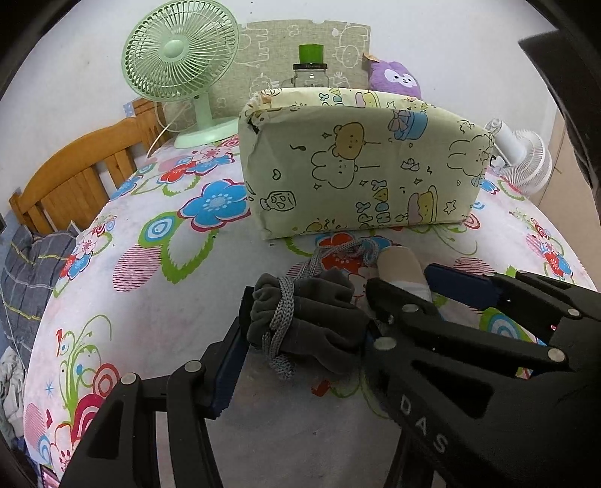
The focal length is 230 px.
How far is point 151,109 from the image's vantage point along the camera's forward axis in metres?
0.388

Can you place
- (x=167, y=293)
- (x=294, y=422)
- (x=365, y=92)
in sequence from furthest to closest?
(x=365, y=92) → (x=167, y=293) → (x=294, y=422)

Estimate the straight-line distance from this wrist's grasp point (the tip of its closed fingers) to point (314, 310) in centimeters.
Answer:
3.2

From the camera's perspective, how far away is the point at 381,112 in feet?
0.348

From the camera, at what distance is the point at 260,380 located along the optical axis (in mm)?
108

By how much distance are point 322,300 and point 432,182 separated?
0.411 feet

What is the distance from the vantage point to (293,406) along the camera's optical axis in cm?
9.8

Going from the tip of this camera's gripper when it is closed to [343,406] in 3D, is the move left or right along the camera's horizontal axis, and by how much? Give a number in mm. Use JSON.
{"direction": "right", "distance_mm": 20}

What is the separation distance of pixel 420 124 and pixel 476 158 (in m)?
0.066

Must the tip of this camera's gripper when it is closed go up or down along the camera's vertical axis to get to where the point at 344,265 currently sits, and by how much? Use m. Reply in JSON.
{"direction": "up", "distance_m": 0.033}

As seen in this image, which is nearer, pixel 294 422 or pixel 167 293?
pixel 294 422

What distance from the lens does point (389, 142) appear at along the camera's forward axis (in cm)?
12.2

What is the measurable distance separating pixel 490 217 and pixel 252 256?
0.261 meters

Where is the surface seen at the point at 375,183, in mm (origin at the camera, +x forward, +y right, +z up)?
(145, 49, 53)

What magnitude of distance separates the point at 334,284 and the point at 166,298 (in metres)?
0.118

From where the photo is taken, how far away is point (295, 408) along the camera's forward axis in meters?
0.098

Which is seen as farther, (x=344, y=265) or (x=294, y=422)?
(x=344, y=265)

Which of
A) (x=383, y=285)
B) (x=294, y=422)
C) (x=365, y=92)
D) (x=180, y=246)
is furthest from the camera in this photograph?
(x=365, y=92)

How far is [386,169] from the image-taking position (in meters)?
0.137

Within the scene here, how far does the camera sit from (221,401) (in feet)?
0.221

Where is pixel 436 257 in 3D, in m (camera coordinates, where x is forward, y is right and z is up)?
(0.161, 0.105, 0.004)

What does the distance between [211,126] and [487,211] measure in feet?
1.700

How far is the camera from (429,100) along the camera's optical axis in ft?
1.649

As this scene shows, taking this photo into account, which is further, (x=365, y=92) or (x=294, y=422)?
(x=365, y=92)

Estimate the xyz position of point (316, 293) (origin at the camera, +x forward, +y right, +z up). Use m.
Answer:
(0.110, 0.007, -0.015)

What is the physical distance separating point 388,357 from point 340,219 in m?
0.120

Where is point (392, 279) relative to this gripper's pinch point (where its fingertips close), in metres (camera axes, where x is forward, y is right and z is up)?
(0.004, 0.055, 0.024)
